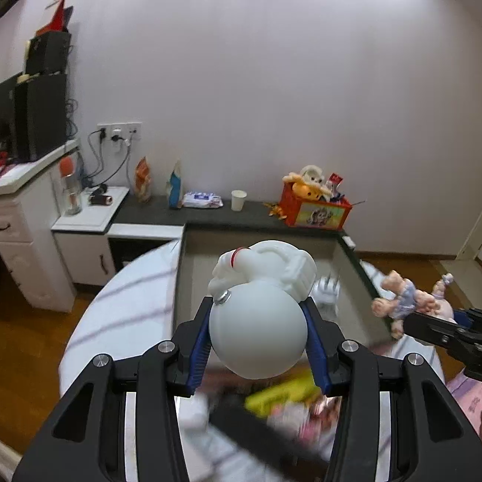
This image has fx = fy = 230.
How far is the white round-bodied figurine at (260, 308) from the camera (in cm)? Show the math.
True size ≈ 3.9 cm
Edge pixels: (214, 302), (304, 315)
Size in the image = sqrt((304 - 214)^2 + (315 - 302)^2) = 91 px
Distance from the camera = focal length * true size / size in the image = 230 * 3.9 / 91 = 9.9 cm
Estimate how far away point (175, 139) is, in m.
0.987
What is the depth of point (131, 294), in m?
0.280
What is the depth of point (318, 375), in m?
0.075
